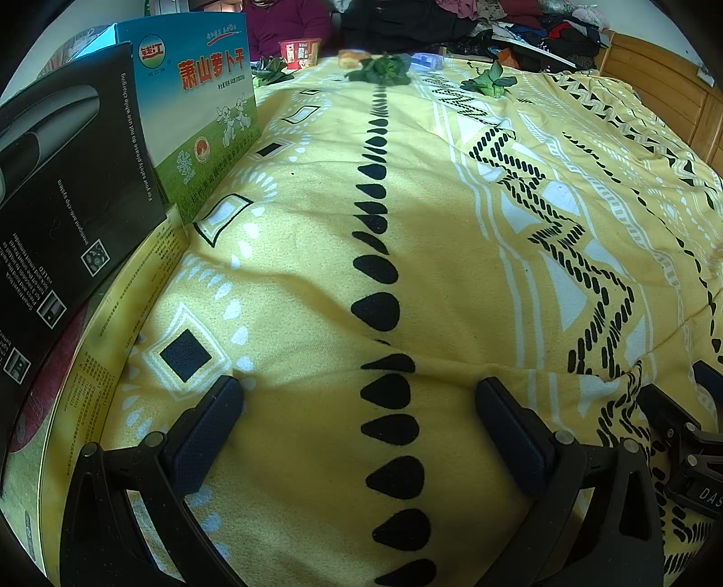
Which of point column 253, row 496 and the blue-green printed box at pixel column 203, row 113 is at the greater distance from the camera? the blue-green printed box at pixel column 203, row 113
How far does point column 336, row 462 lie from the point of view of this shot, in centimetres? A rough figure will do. 7cm
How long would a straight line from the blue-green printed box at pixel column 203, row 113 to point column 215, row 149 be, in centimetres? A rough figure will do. 3cm
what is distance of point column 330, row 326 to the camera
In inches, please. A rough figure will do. 4in
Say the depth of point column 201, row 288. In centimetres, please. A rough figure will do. 11cm
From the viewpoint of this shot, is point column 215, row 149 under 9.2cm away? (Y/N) N
